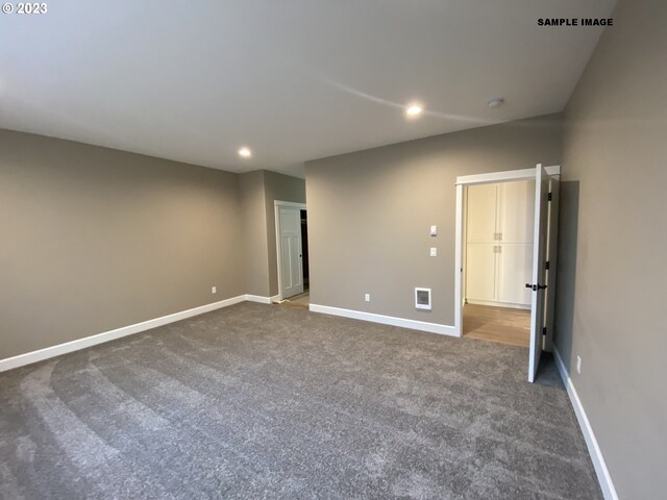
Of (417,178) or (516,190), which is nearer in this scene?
(417,178)

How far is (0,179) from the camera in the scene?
3000mm

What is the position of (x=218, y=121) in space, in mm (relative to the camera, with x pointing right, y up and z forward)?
(-1264, 1413, 3006)

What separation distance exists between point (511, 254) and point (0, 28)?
6264mm

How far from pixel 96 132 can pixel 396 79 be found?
345cm

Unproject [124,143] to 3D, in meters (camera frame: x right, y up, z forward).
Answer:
(-2.78, 1.42, 3.64)

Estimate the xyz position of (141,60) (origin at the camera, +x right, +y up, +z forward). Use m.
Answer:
(-1.35, 1.33, 1.93)

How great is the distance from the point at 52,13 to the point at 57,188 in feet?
8.94

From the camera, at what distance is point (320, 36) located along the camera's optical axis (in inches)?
68.2

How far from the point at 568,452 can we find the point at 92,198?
5.51 metres

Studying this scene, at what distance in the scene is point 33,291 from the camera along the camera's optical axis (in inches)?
127

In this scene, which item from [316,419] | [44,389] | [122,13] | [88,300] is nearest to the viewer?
[122,13]

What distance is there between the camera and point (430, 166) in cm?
371

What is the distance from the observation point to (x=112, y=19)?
5.07 feet

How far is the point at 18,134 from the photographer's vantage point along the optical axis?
3102 mm

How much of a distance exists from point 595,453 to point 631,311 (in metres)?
1.00

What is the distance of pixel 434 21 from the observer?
5.32ft

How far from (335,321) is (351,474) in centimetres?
279

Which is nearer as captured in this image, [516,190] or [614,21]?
[614,21]

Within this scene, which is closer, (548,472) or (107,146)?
(548,472)

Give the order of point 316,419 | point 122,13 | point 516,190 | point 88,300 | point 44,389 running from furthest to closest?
point 516,190 > point 88,300 > point 44,389 > point 316,419 > point 122,13

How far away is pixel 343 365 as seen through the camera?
9.88ft

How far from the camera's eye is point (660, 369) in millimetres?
1054
